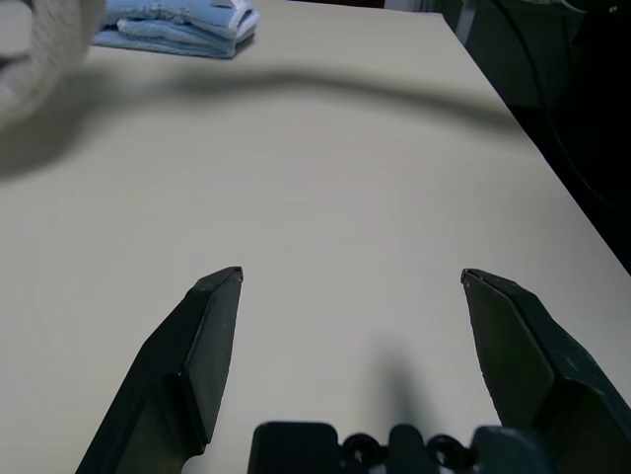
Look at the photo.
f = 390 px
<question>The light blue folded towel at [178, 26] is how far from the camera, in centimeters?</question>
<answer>The depth of the light blue folded towel at [178, 26] is 40.6cm.</answer>
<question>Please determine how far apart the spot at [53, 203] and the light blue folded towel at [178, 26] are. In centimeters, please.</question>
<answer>The distance from the spot at [53, 203] to the light blue folded towel at [178, 26] is 27.6cm.</answer>
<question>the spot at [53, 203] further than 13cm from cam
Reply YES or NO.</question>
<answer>YES</answer>
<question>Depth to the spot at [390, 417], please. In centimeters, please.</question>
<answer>The scene depth at the spot at [390, 417] is 14.5cm.</answer>
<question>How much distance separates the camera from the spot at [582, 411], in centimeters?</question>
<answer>The range from the camera to the spot at [582, 411] is 7.2cm.</answer>
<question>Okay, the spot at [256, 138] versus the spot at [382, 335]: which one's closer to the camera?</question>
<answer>Measured from the camera, the closer of the spot at [256, 138] and the spot at [382, 335] is the spot at [382, 335].</answer>
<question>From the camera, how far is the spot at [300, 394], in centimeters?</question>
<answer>The image puts the spot at [300, 394] at a depth of 14.9cm.</answer>
